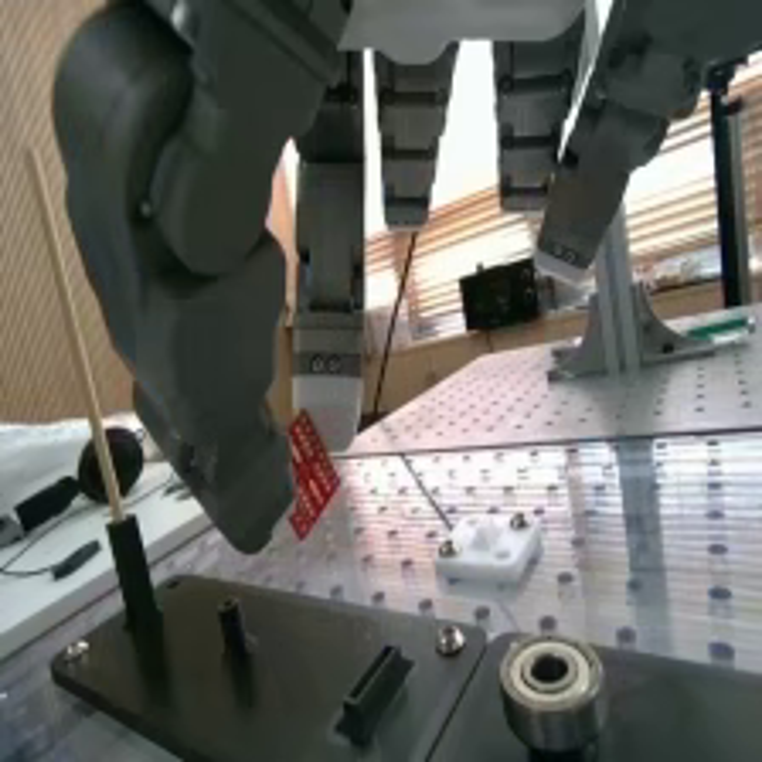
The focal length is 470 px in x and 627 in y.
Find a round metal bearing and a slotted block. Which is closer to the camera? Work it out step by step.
Round metal bearing: at (552, 688), depth ≈ 10.7 cm
Slotted block: at (375, 695), depth ≈ 13.9 cm
Compare the depths: 10.7 < 13.9
Answer: round metal bearing
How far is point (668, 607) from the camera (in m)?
0.157
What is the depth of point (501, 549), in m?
0.204
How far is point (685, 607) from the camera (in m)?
0.155
